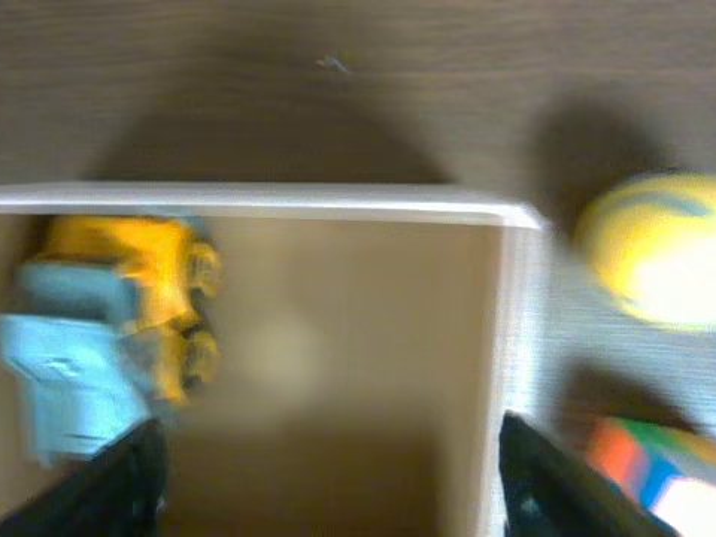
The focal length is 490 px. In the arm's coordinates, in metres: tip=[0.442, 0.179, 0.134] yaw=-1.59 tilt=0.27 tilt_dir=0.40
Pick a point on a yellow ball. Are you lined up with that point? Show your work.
Yellow ball: pixel (683, 237)
Going straight down, the gripper lands at: (353, 287)
Error right in the picture ≈ 0.112 m
Error up in the picture ≈ 0.033 m
Picture right, in the arm's axes = (cos(yaw), sin(yaw)) = (cos(-1.59), sin(-1.59)) = (-0.019, -1.000)
Picture up, in the arm's axes = (-sin(yaw), cos(yaw)) = (1.000, -0.019)
Move = error right × picture right + error up × picture up = 0.112 × (-0.019, -1.000) + 0.033 × (1.000, -0.019) = (0.031, -0.113) m
Target = tip + move = (0.442, 0.179) + (0.031, -0.113) = (0.473, 0.066) m
Distance to move = √(0.031² + (-0.113)²) = 0.117 m
Lined up (within 0.02 m)? 0.117 ≥ 0.02, so no
